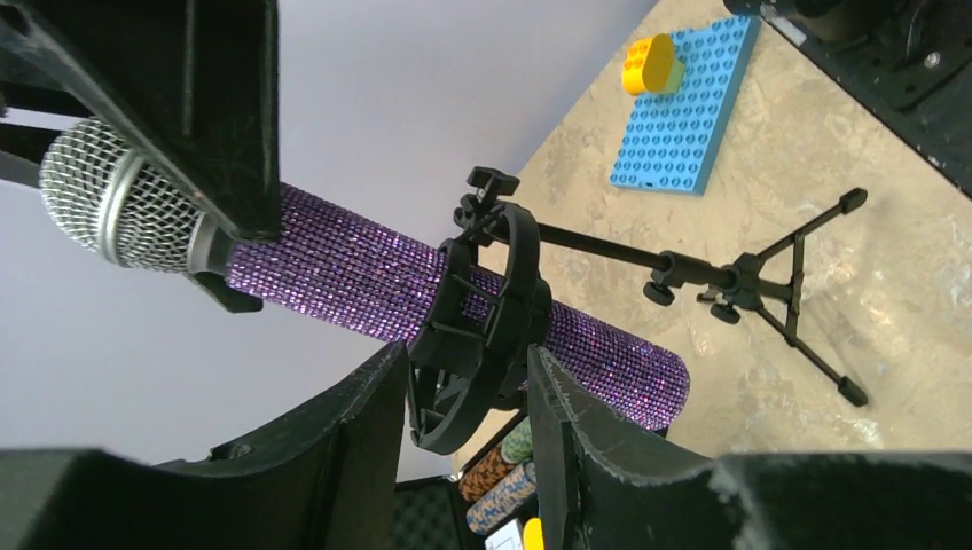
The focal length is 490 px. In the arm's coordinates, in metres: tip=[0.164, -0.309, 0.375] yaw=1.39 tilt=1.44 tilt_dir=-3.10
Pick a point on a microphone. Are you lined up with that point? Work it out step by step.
Microphone: at (345, 272)
Where the gripper would land, going straight down: (935, 451)
Offset right in the image ≈ -0.021 m
Offset up in the image ≈ 0.029 m
Image right, in the arm's axes = (cos(yaw), sin(yaw)) = (cos(1.39), sin(1.39)) = (0.180, 0.984)
Image up, in the arm's axes = (-sin(yaw), cos(yaw)) = (-0.984, 0.180)
Move = offset right × image right + offset up × image up = -0.021 × (0.180, 0.984) + 0.029 × (-0.984, 0.180) = (-0.032, -0.015) m
Target = tip + move = (0.164, -0.309) + (-0.032, -0.015) = (0.132, -0.324) m
Distance to move = √((-0.032)² + (-0.015)²) = 0.035 m
Lined up (within 0.02 m)? 0.035 ≥ 0.02, so no
